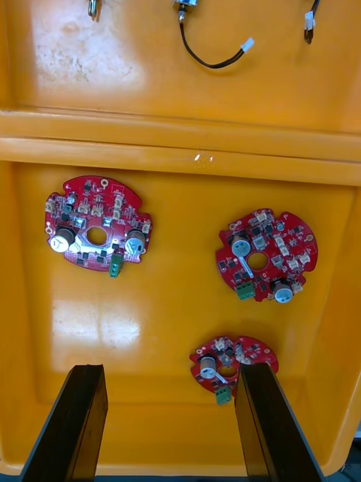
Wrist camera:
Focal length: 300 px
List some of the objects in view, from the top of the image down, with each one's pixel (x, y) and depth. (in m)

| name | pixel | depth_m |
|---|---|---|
| black cable with connector | [310, 22] | 0.178 |
| yellow plastic tray | [119, 96] | 0.233 |
| red circuit board | [86, 202] | 0.247 |
| red circuit board | [289, 245] | 0.266 |
| red circuit board | [227, 352] | 0.302 |

